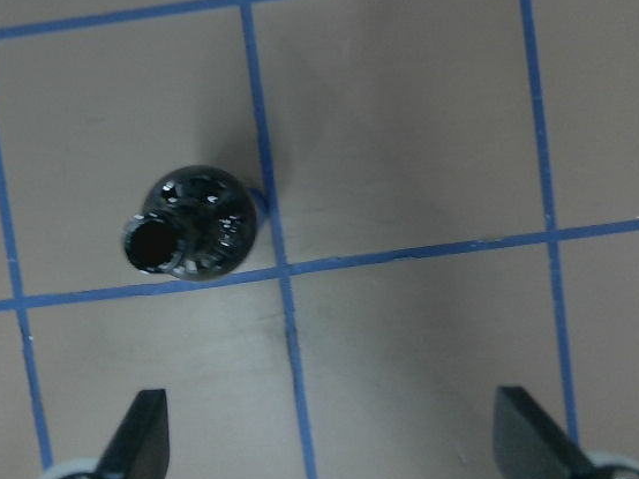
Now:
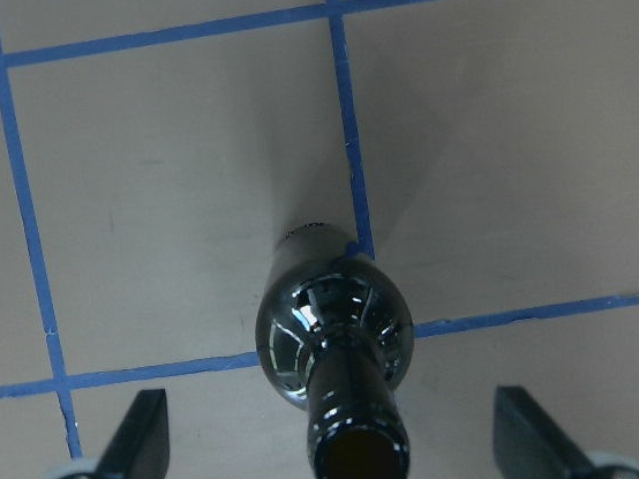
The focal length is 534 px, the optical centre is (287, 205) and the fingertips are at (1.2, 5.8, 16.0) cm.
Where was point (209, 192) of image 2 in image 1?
[142, 145]
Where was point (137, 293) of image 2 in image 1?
[83, 228]
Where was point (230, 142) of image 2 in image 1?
[160, 105]
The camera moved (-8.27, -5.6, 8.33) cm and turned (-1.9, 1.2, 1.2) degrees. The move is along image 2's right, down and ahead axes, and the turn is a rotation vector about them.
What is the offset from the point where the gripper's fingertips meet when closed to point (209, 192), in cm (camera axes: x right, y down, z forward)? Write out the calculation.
Match in image 1: (142, 145)
Lens distortion: small
With the camera's turn undone = (142, 145) rotated by (1.9, -1.2, -1.2) degrees = (128, 130)
Shift in x = 128 - 209 = -81 px
Pixels from centre = 128 - 287 = -159 px
Depth = (focal length * move right - pixels from centre * move ahead) / shift = (534 * (-8.27) - (-159) * 8.33) / (-81) = (-4416.18 - (-1324.47)) / (-81) = -3091.71 / (-81) = 38.2 cm
Right of the camera = (x - centre x) * depth / focal length = (209 - 287) * 38.2 / 534 = -5.6 cm
Down from the camera = (y - centre y) * depth / focal length = (192 - 205) * 38.2 / 534 = -0.9 cm
From the fingertips = (right, down, depth) - fingertips = (-5.6, -0.9, 38.2) - (1.2, 5.8, 16.0) = (-6.8, -6.7, 22.2) cm
Is that point where the fingertips would close? no
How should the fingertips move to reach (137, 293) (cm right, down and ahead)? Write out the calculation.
Match in image 1: (83, 228)
Lens distortion: small
With the camera's turn undone = (83, 228) rotated by (1.9, -1.2, -1.2) degrees = (71, 215)
Shift in y = 215 - 293 = -78 px
Pixels from centre = 215 - 205 = 10 px
Depth = (focal length * move down - pixels from centre * move ahead) / shift = (534 * (-5.6) - 10 * 8.33) / (-78) = (-2990.4 - 83.3) / (-78) = -3073.7 / (-78) = 39.4 cm
Right of the camera = (x - centre x) * depth / focal length = (137 - 287) * 39.4 / 534 = -11.1 cm
Down from the camera = (y - centre y) * depth / focal length = (293 - 205) * 39.4 / 534 = 6.5 cm
From the fingertips = (right, down, depth) - fingertips = (-11.1, 6.5, 39.4) - (1.2, 5.8, 16.0) = (-12.3, 0.7, 23.4) cm
Is that point where the fingertips would close? no
